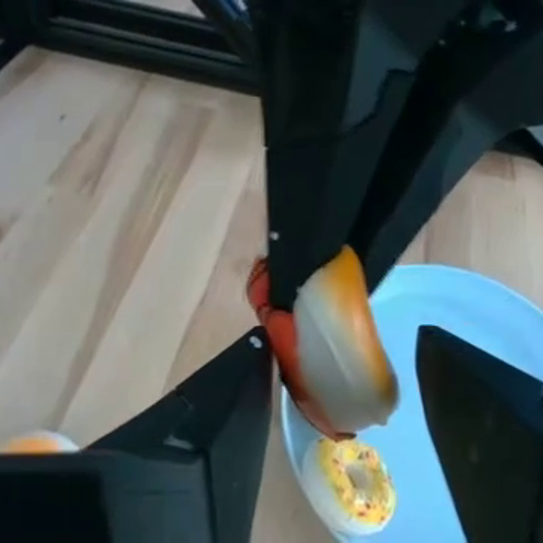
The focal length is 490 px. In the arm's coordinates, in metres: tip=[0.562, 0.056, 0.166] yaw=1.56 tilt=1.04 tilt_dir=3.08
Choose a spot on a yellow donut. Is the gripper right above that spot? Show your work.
Yellow donut: pixel (346, 480)
Spot straight below the gripper: (353, 353)
Offset right in the image ≈ 0.019 m
Offset up in the image ≈ 0.013 m (measured parallel to the ground, though from here the point appears below the landing spot)
Image right, in the arm's axes = (cos(yaw), sin(yaw)) = (cos(1.56), sin(1.56)) = (0.011, 1.000)
Image up, in the arm's axes = (-sin(yaw), cos(yaw)) = (-1.000, 0.011)
Move = offset right × image right + offset up × image up = 0.019 × (0.011, 1.000) + 0.013 × (-1.000, 0.011) = (-0.013, 0.019) m
Target = tip + move = (0.562, 0.056) + (-0.013, 0.019) = (0.549, 0.075) m
Length of the move = √((-0.013)² + 0.019²) = 0.023 m
Lined up (within 0.02 m)? 0.023 ≥ 0.02, so no
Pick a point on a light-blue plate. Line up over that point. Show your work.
Light-blue plate: pixel (442, 296)
Spot straight below the gripper: (353, 353)
Offset right in the image ≈ 0.091 m
Offset up in the image ≈ 0.134 m
Image right, in the arm's axes = (cos(yaw), sin(yaw)) = (cos(1.56), sin(1.56)) = (0.011, 1.000)
Image up, in the arm's axes = (-sin(yaw), cos(yaw)) = (-1.000, 0.011)
Move = offset right × image right + offset up × image up = 0.091 × (0.011, 1.000) + 0.134 × (-1.000, 0.011) = (-0.133, 0.092) m
Target = tip + move = (0.562, 0.056) + (-0.133, 0.092) = (0.429, 0.148) m
Length of the move = √((-0.133)² + 0.092²) = 0.162 m
Lined up before moving (within 0.02 m)? 0.162 ≥ 0.02, so no
